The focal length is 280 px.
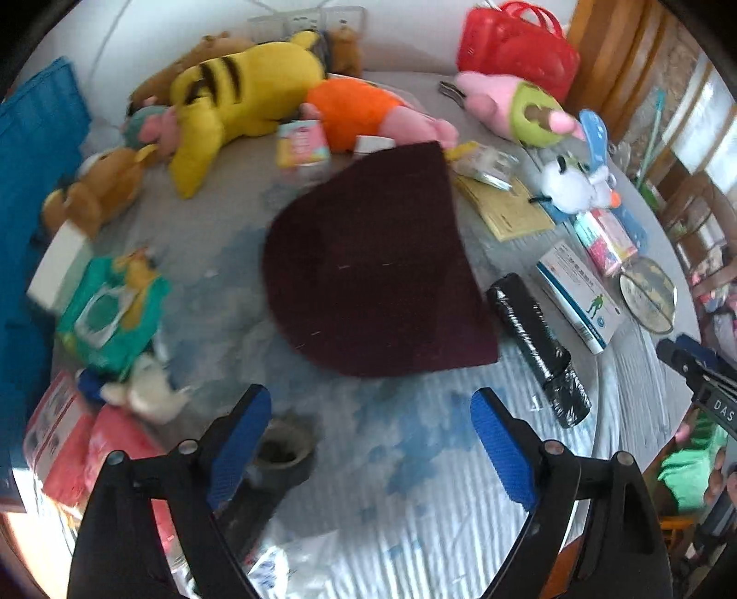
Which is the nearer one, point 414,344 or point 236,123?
point 414,344

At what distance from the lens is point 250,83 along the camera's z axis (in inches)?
10.12

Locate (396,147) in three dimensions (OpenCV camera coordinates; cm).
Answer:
(2.6, -14.9, 22.4)

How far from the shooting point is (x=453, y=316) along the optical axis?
0.217m

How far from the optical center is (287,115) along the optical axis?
336 millimetres

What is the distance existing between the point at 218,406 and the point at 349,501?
12.8cm

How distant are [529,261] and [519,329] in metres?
0.104

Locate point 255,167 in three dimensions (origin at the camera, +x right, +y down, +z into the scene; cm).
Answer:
(-14.6, -18.8, 31.5)

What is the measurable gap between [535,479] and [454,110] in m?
0.561

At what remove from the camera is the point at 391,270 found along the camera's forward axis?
22.8 cm

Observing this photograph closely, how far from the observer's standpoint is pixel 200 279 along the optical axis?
24.5cm

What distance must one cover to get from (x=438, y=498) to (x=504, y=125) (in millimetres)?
492

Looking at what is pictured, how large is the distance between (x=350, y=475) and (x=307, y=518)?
5.0cm

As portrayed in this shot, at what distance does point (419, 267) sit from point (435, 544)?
232 mm

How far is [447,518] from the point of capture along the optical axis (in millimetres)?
173

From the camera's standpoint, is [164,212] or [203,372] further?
[164,212]

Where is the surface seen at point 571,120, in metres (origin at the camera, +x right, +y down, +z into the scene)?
(0.290, -0.272, 0.252)

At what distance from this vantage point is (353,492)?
18.1cm

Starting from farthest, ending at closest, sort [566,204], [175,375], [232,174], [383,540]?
[232,174] → [566,204] → [175,375] → [383,540]

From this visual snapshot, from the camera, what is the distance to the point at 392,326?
21.5cm

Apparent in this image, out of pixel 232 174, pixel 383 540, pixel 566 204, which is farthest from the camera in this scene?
pixel 232 174

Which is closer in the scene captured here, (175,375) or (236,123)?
(175,375)

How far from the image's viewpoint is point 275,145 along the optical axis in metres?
0.337
